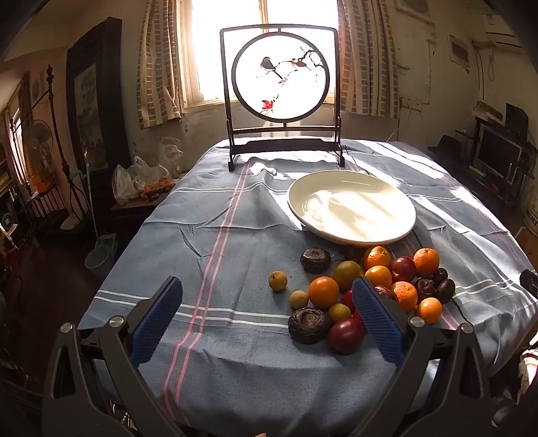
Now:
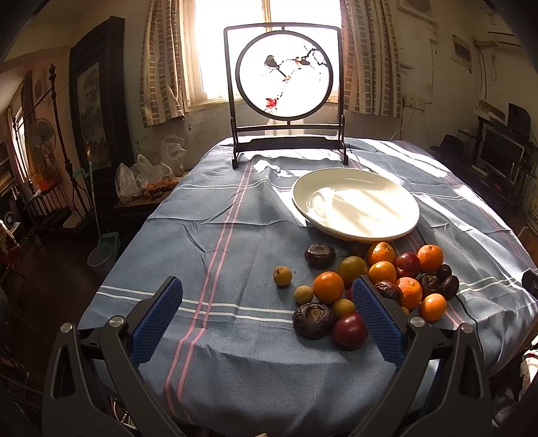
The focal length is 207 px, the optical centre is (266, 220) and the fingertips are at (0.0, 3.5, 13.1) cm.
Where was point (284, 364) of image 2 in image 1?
[279, 368]
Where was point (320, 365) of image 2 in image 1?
[315, 369]
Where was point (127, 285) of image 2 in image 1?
[124, 289]
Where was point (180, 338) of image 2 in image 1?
[177, 342]
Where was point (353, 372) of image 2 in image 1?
[348, 376]
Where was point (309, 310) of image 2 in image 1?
[304, 315]
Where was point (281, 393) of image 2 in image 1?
[276, 397]
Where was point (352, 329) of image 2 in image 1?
[347, 333]
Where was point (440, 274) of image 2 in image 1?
[436, 278]
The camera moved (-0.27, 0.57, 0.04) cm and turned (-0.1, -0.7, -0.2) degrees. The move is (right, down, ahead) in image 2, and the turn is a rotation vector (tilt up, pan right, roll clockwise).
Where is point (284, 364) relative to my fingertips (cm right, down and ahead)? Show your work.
Same point in image 1: (279, 368)
Lens distortion: too large to triangulate
Estimated depth ≈ 16.1 cm
Right of the camera ≈ 1.6 cm
Down from the camera ≈ 13.6 cm
Offset = (right, down, depth) - fingertips = (1.6, 13.6, 16.1) - (0.0, 3.5, 13.1) = (1.6, 10.1, 3.0) cm
If I closed now, would that point be between the fingertips? no
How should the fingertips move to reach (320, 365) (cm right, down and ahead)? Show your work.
Same point in image 1: (315, 369)
Lens distortion: too large to triangulate
Estimated depth ≈ 15.5 cm
Right of the camera ≈ 5.0 cm
Down from the camera ≈ 13.6 cm
Offset = (right, down, depth) - fingertips = (5.0, 13.6, 15.5) - (0.0, 3.5, 13.1) = (5.0, 10.1, 2.4) cm
If I closed now, would that point be between the fingertips? no
